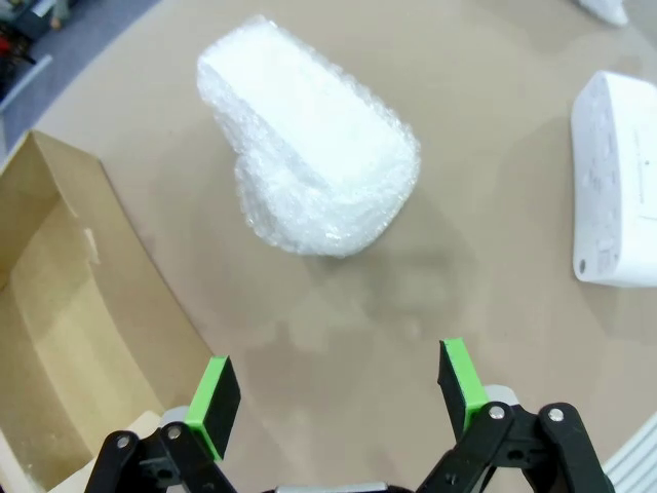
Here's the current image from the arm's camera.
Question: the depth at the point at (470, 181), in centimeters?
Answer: 24.2

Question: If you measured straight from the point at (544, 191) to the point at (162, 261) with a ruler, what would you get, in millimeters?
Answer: 290

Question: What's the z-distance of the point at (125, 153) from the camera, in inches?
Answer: 11.3

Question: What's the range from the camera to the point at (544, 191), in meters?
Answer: 0.234

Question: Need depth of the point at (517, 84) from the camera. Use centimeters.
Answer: 24.3

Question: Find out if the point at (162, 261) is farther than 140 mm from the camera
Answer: yes

